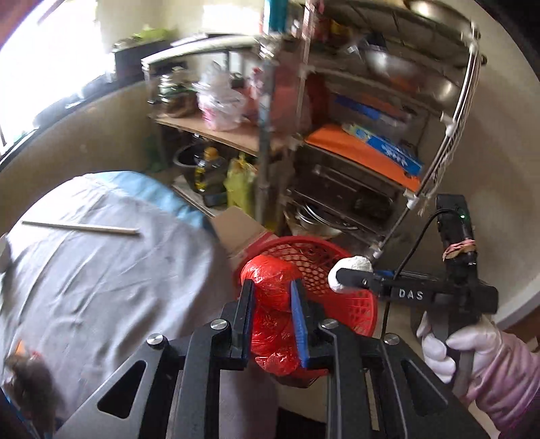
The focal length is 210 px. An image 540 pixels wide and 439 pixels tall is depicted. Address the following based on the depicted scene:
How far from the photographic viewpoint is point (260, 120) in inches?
16.81

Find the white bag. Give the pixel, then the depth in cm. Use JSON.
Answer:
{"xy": [354, 263], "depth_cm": 21.6}

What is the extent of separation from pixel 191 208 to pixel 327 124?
465 mm

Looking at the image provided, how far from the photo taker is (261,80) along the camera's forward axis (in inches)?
14.00

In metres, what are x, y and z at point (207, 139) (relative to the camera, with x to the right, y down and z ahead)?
(-0.297, -0.442, 0.881)

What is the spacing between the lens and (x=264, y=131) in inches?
17.62

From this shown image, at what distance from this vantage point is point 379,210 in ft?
1.818

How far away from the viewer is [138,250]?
0.892ft

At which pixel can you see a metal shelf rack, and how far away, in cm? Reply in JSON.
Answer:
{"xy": [354, 162], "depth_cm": 40.9}

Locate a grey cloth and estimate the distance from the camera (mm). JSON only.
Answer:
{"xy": [101, 263], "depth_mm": 248}

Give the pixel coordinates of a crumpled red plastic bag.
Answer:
(270, 280)

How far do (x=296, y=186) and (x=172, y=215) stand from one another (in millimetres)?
395

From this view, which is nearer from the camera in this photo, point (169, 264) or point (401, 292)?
point (401, 292)

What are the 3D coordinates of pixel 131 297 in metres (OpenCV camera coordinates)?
(-0.186, 0.086, 0.224)

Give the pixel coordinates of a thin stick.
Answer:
(81,228)

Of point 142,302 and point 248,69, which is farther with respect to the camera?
point 248,69

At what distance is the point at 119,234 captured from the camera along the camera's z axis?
287mm

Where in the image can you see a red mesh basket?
(341, 297)

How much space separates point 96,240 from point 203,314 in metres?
0.251

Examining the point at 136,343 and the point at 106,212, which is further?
the point at 106,212

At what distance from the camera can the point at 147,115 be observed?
1.063 metres

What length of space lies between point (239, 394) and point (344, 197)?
58.9 cm

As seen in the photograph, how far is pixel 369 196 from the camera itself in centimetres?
58.8
